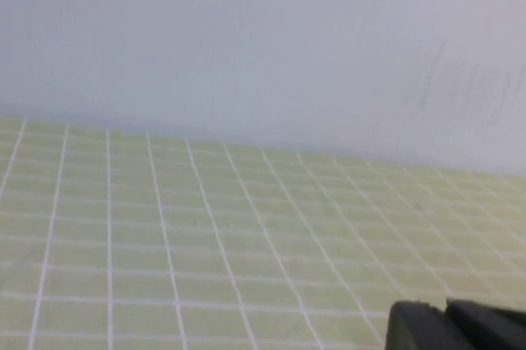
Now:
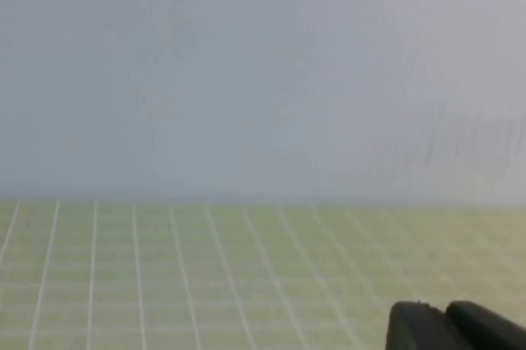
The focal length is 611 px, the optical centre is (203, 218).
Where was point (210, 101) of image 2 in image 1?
[202, 22]
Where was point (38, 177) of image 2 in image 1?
[5, 87]
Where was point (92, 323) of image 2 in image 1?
[53, 233]
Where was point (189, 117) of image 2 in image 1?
[178, 37]
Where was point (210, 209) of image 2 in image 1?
[191, 144]
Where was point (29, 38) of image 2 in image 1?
out of view
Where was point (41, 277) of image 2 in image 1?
out of view
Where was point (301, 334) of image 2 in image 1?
[282, 266]
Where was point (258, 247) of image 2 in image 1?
[240, 182]
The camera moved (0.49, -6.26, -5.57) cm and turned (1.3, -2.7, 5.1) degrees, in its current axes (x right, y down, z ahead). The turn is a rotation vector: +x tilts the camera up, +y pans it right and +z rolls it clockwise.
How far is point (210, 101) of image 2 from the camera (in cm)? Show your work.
In image 1: (202, 22)
Lens distortion: small
Without the rotation = (202, 22) rotated by (-1.3, 2.7, -5.1) degrees = (214, 37)
Shift in y = 37 - 101 = -64 px
Pixels from centre = 37 - 218 = -181 px
Depth = (focal length * move down - pixels from centre * move ahead) / shift = (611 * (-6.26) - (-181) * (-5.57)) / (-64) = (-3824.86 - 1008.17) / (-64) = -4833.03 / (-64) = 75.5 cm
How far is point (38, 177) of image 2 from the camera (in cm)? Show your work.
In image 1: (5, 87)
Lens distortion: small
Without the rotation = (5, 87) rotated by (-1.3, 2.7, -5.1) degrees = (27, 120)
Shift in y = 120 - 177 = -57 px
Pixels from centre = 120 - 218 = -98 px
Depth = (focal length * move down - pixels from centre * move ahead) / shift = (611 * (-6.26) - (-98) * (-5.57)) / (-57) = (-3824.86 - 545.86) / (-57) = -4370.72 / (-57) = 76.7 cm
